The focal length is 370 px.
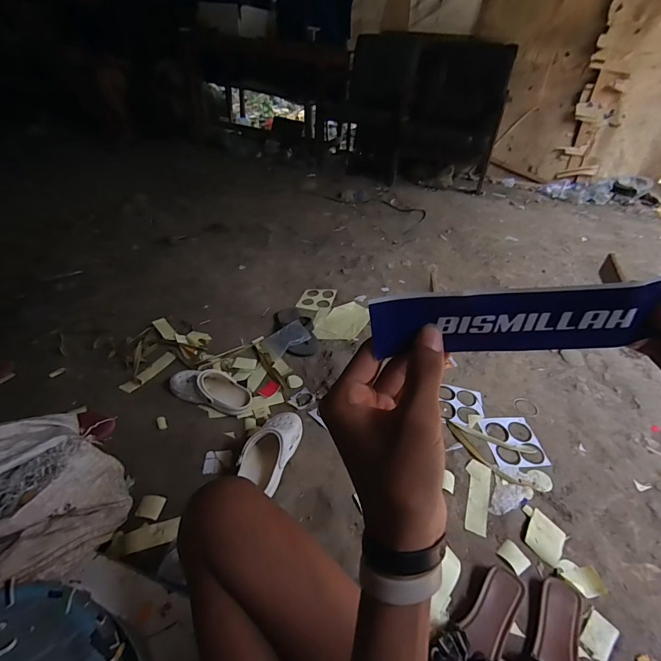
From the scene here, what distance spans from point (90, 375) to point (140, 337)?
182 mm

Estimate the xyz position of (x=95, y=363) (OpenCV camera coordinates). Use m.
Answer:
(-0.693, 0.096, 1.092)

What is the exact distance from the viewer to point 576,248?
1.771 meters

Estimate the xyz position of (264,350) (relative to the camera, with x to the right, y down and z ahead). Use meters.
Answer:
(-0.214, 0.062, 1.197)

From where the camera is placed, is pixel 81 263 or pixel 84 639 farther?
pixel 81 263

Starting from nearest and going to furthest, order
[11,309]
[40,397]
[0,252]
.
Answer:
[40,397] → [11,309] → [0,252]

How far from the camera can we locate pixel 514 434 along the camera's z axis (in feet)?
3.038

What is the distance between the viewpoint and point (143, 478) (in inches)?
31.06

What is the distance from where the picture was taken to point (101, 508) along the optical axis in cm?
65.4

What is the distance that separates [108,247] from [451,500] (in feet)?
5.355

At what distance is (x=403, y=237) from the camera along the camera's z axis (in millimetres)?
1859

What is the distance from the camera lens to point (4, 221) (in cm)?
168.3

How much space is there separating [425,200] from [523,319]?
7.133 ft

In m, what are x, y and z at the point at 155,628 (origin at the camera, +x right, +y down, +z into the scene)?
(-0.241, 0.412, 0.508)

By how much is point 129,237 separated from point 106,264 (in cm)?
26.3

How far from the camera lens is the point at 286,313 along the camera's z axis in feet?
4.257

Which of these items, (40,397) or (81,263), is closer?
(40,397)

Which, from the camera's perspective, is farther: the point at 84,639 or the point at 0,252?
the point at 0,252

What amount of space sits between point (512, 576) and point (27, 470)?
82.6 centimetres

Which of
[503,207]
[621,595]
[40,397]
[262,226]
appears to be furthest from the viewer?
[503,207]

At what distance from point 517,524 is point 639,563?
219mm

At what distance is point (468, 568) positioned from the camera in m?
0.680

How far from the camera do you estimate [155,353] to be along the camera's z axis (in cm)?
114.7
